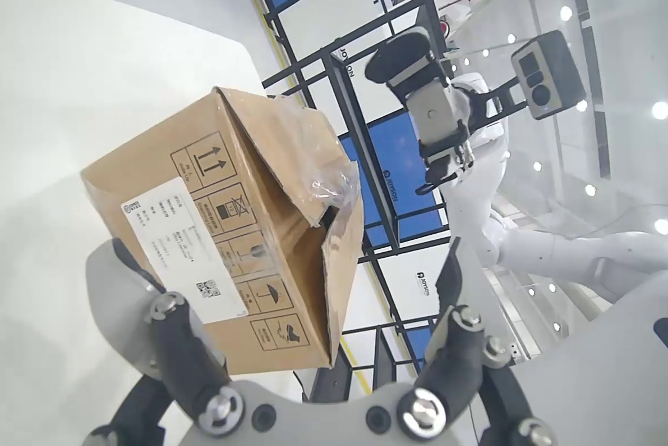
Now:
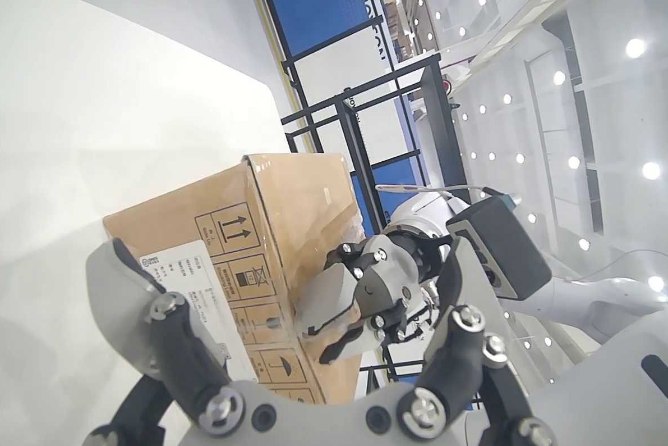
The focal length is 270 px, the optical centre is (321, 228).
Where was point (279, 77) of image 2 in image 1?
[262, 32]
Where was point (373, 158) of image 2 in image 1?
[368, 116]
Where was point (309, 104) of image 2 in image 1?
[298, 59]
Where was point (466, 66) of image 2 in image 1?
[466, 5]
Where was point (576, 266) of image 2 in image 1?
[583, 213]
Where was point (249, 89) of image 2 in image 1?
[221, 49]
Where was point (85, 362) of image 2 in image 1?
[61, 371]
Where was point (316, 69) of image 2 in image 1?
[302, 19]
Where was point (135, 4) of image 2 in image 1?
out of view
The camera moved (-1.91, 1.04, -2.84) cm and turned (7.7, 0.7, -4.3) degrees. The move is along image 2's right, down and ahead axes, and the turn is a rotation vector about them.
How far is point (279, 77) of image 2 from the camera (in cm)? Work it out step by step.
In image 1: (262, 32)
Lens distortion: small
Corrected for the turn = (262, 32) rotated by (-7.7, -0.7, 4.3) degrees = (276, 79)
Shift in x = 276 - 279 = -3 px, too small to triangulate
Depth ≈ 268.7 cm
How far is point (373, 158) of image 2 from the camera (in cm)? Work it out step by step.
In image 1: (368, 116)
Lens distortion: small
Corrected for the turn = (368, 116) rotated by (-7.7, -0.7, 4.3) degrees = (369, 160)
Shift in x = 369 - 373 = -4 px, too small to triangulate
Depth ≈ 290.9 cm
